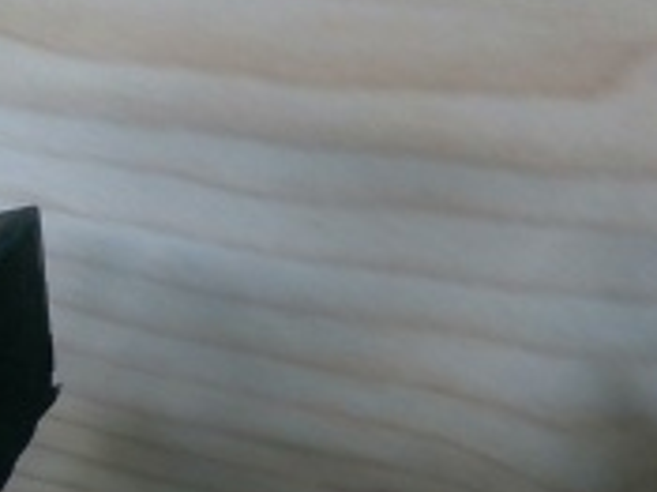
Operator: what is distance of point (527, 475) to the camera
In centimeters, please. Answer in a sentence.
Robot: By my estimate, point (527, 475) is 10.7 centimeters from the camera.
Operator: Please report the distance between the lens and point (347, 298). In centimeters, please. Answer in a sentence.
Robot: Relative to the camera, point (347, 298) sits at a depth of 11.7 centimeters.
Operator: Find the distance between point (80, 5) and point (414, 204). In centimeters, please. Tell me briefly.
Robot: Straight-line distance, point (80, 5) to point (414, 204): 6.8 centimeters.
